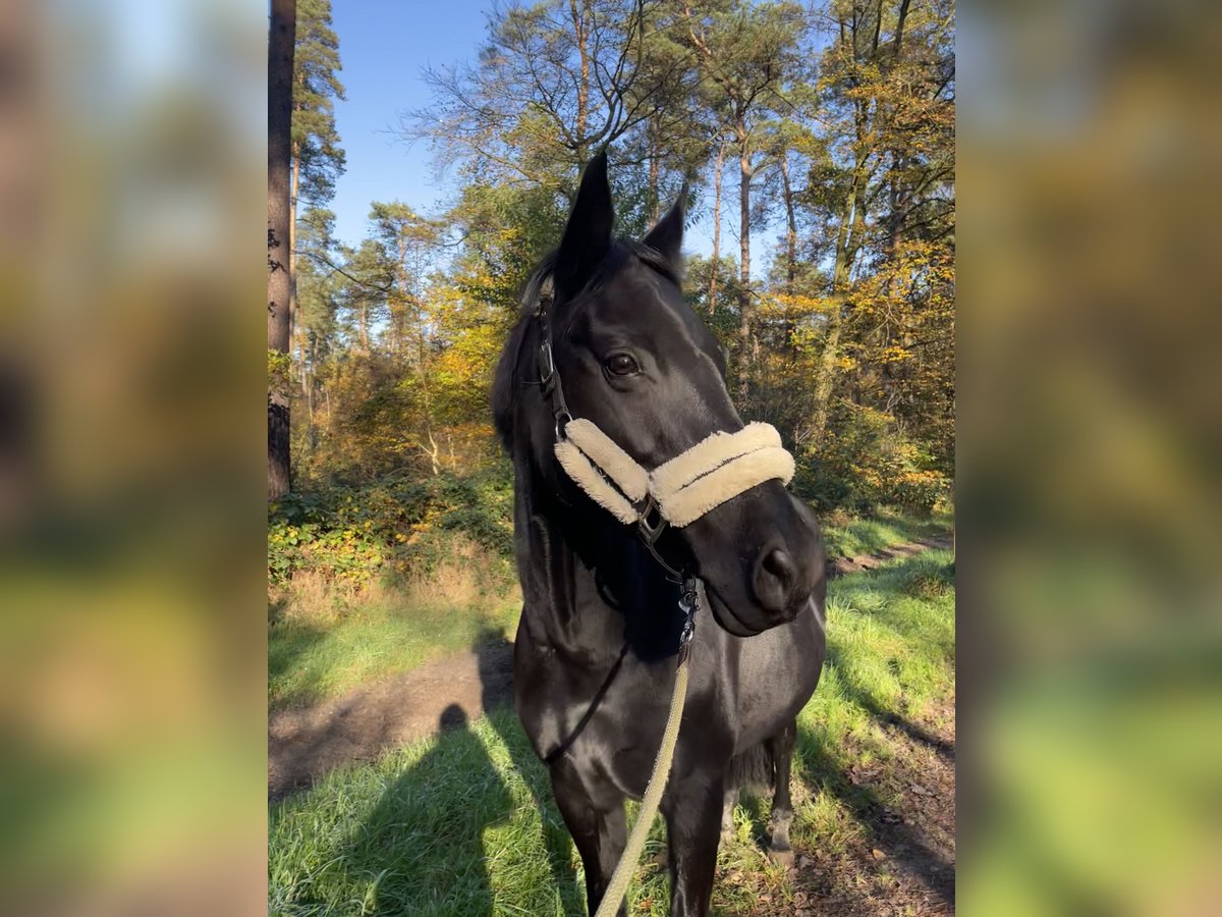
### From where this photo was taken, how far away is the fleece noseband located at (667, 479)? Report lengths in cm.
about 98.2 cm

